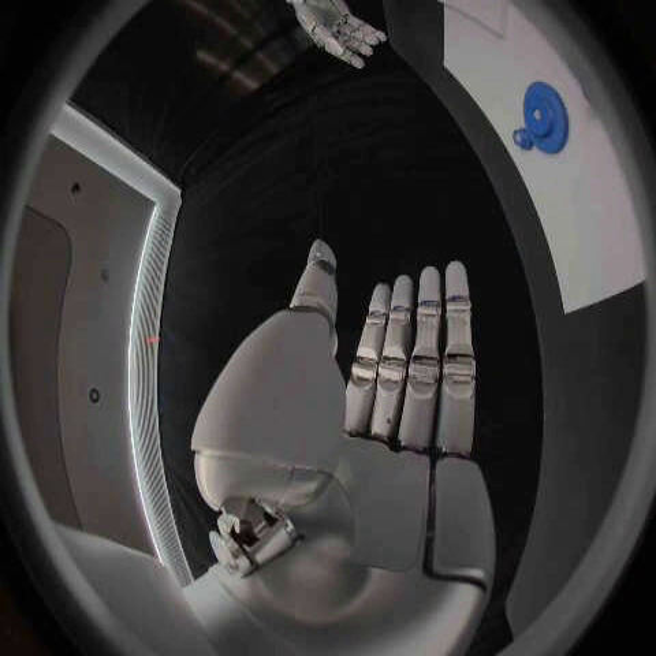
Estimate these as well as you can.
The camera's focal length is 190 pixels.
**Question:** In this image, is point (302, 125) over 0.3 meters away from the camera? Return a boolean.
**Answer:** true

